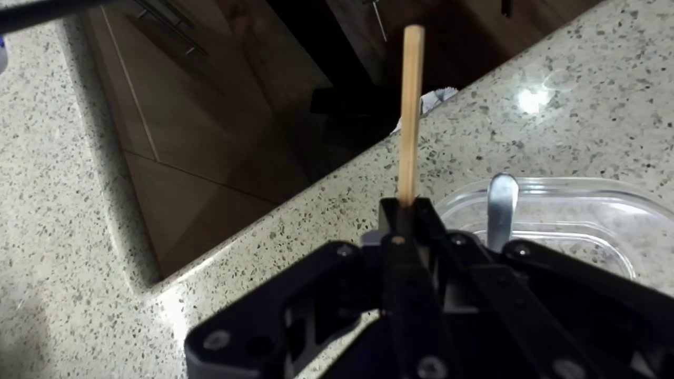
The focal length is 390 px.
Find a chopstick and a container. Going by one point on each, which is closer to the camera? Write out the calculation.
Chopstick: pixel (410, 115), depth ~ 15.2 cm
Container: pixel (578, 185), depth ~ 23.6 cm
Compare the depths: 15.2 < 23.6
Closer to the camera: chopstick
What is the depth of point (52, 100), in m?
0.419
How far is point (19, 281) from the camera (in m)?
0.376
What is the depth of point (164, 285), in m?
0.321
